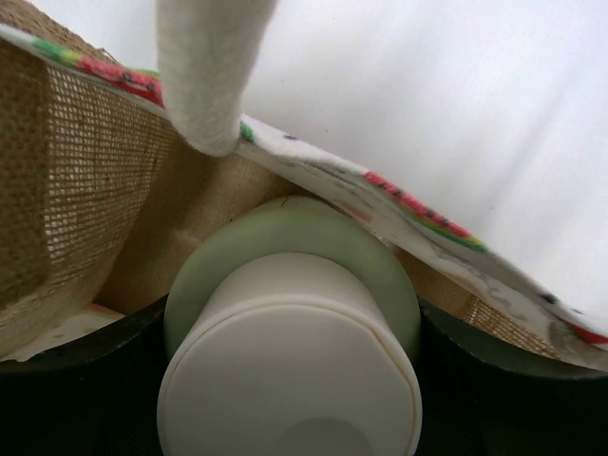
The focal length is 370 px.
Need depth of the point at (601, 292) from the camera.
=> about 0.237 metres
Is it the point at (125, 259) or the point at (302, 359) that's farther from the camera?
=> the point at (125, 259)
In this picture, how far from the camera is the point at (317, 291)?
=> about 0.079 metres
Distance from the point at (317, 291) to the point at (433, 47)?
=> about 0.191 metres
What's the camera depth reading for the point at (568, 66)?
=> about 0.216 metres
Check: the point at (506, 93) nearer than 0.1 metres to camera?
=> no
